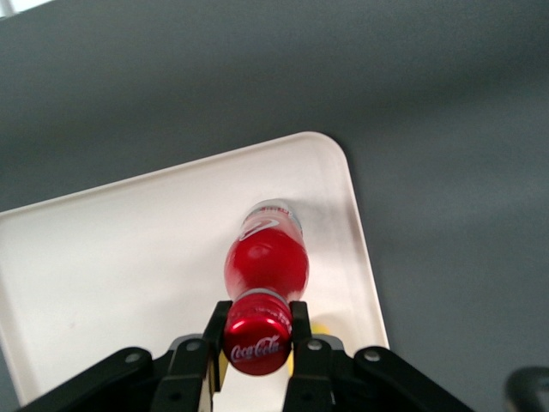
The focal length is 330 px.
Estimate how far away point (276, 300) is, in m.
0.130
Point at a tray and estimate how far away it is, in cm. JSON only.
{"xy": [111, 268], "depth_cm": 32.4}
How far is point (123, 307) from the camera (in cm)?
32.7
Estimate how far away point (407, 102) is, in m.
0.292
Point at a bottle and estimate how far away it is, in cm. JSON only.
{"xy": [268, 262], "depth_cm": 17.5}
